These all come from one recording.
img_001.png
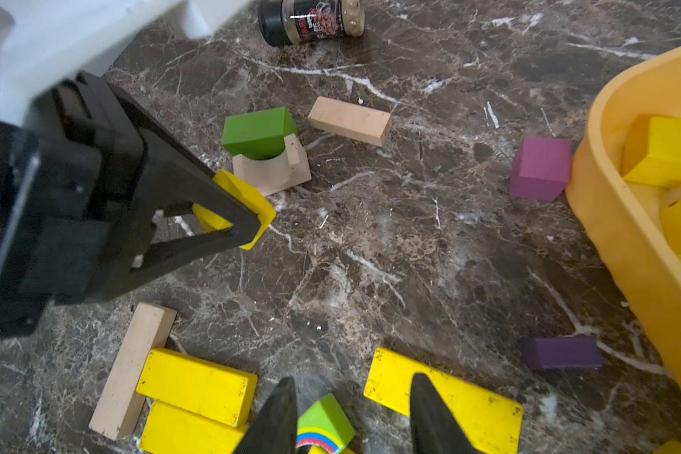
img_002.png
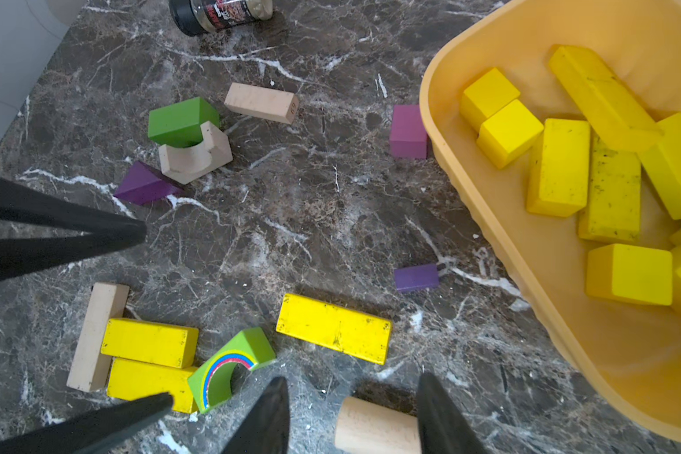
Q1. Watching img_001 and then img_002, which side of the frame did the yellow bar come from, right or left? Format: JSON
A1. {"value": "left"}

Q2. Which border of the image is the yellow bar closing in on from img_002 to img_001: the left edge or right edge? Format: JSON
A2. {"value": "left edge"}

